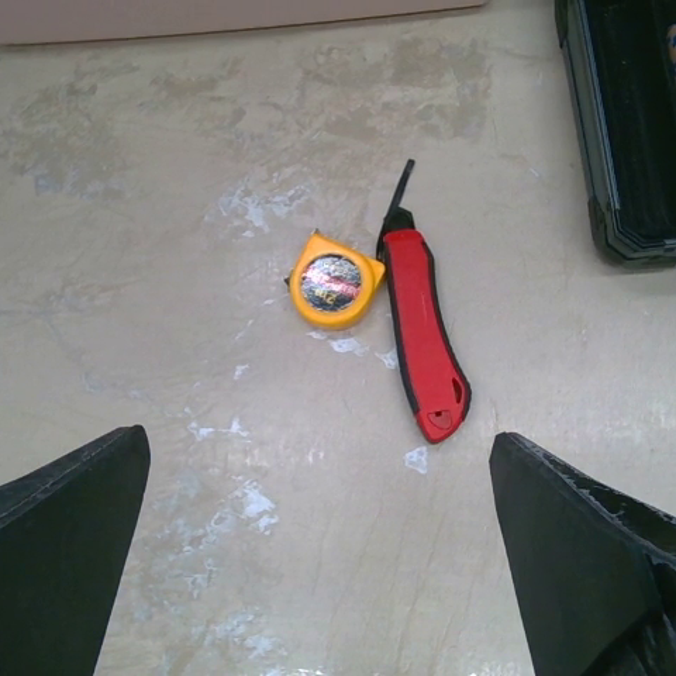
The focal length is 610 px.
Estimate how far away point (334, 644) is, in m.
0.382
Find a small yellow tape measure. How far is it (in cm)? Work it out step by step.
Position in the image: (334, 280)
Edge pixels: (313, 324), (350, 248)
Size in pixels = √((350 - 313)² + (324 - 248)²) = 85 px
Actual size ≈ 5.6 cm
Depth = focal length × actual size / size in pixels = 610 × 5.6 / 85 = 40.2 cm
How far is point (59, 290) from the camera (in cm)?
44.3
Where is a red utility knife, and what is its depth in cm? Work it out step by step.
Position in the image: (434, 379)
Edge pixels: (391, 204), (448, 435)
Size in pixels = √((448 - 391)² + (435 - 204)²) = 238 px
Actual size ≈ 16.4 cm
Depth = focal length × actual size / size in pixels = 610 × 16.4 / 238 = 42.0 cm
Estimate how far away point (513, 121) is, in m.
0.432
